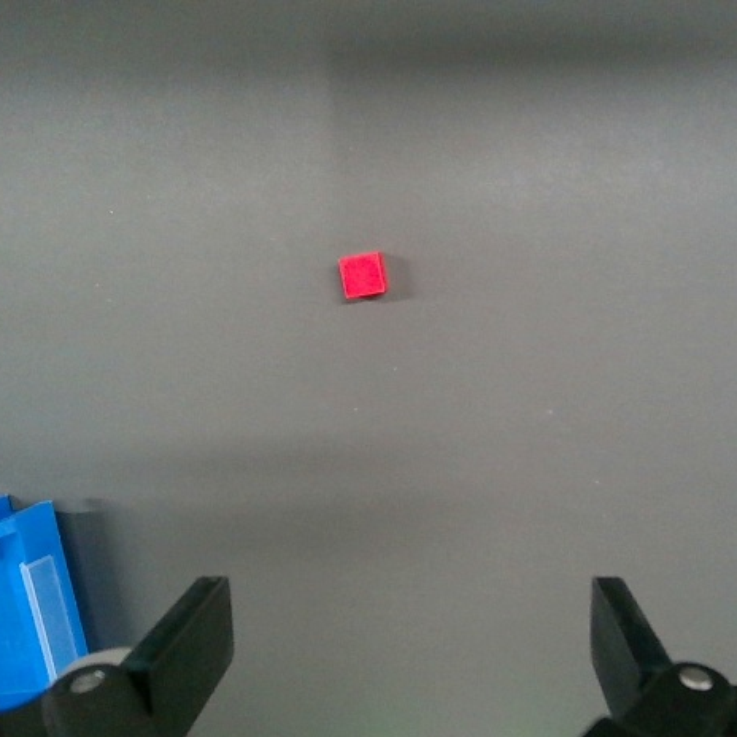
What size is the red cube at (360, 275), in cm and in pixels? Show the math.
Physical size ≈ 3.8 cm
Opposite edges: (342, 279), (384, 272)
Size in pixels = sqrt((384 - 342)^2 + (279 - 272)^2) = 43 px
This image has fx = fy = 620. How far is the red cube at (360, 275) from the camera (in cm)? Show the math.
Distance from the camera = focal length * physical size / size in pixels = 620 * 3.8 / 43 = 54.8 cm
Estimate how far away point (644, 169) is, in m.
0.56
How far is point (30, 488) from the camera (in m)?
0.63
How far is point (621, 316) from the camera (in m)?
0.59
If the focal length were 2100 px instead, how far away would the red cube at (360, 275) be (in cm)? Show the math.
Distance from the camera = focal length * physical size / size in pixels = 2100 * 3.8 / 43 = 185.6 cm
